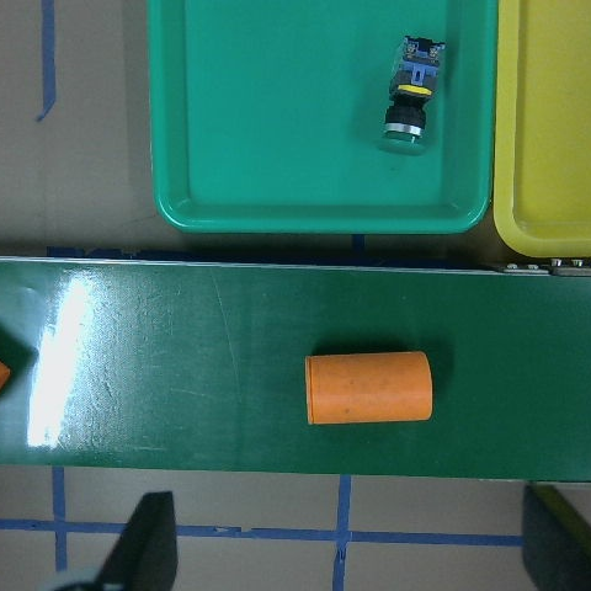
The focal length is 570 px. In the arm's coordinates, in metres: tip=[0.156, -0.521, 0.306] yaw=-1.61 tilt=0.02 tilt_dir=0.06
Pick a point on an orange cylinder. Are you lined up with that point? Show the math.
Orange cylinder: at (365, 387)
Going straight down, the gripper lands at: (321, 346)
Error right in the picture ≈ 0.028 m
Error up in the picture ≈ -0.024 m
Picture right, in the arm's axes = (cos(yaw), sin(yaw)) = (cos(-1.61), sin(-1.61)) = (-0.039, -0.999)
Picture up, in the arm's axes = (-sin(yaw), cos(yaw)) = (0.999, -0.039)
Move = error right * picture right + error up * picture up = 0.028 * (-0.039, -0.999) + (-0.024) * (0.999, -0.039) = (-0.025, -0.027) m
Target = tip + move = (0.156, -0.521) + (-0.025, -0.027) = (0.131, -0.548) m
Length of the move = sqrt((-0.025)^2 + (-0.027)^2) = 0.037 m
Lined up (within 0.02 m)? 0.037 >= 0.02, so no
